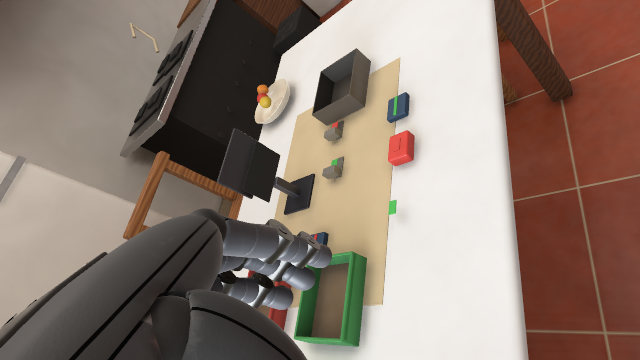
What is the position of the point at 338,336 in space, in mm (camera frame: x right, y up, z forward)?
(34, -289, 698)

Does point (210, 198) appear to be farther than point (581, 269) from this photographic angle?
Yes

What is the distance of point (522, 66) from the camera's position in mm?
1613

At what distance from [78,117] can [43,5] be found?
0.800 metres

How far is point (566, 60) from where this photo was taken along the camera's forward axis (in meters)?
1.474

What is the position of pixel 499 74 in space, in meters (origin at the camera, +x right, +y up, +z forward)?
(0.337, 0.198, 0.710)

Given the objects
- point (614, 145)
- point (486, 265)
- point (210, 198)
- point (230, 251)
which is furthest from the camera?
point (210, 198)

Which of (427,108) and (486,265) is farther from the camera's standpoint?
(427,108)

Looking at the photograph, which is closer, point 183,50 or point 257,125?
point 183,50

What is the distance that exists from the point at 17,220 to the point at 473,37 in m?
1.779

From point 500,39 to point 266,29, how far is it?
1.831 meters

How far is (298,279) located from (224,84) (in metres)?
2.550

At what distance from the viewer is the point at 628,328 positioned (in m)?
1.007

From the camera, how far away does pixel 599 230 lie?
1.151 metres

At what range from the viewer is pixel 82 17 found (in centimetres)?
271.0

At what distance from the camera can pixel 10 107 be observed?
2.283 m

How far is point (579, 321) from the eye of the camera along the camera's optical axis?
1091 millimetres

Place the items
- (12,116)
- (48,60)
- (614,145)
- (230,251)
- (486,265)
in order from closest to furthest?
(230,251)
(486,265)
(614,145)
(12,116)
(48,60)

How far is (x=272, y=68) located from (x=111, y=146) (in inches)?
50.34

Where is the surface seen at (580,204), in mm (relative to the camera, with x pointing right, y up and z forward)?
(839, -79, 1220)

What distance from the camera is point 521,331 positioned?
49.7cm

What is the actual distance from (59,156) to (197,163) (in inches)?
32.85

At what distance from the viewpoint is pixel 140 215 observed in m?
1.667
